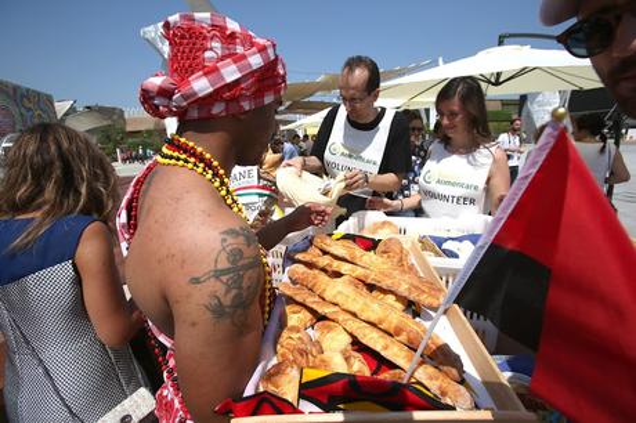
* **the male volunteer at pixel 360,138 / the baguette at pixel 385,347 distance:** 140 centimetres.
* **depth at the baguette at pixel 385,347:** 95 centimetres.
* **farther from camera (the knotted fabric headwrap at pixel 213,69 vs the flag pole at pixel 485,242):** The knotted fabric headwrap.
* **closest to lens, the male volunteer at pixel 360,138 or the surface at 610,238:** The surface at 610,238.
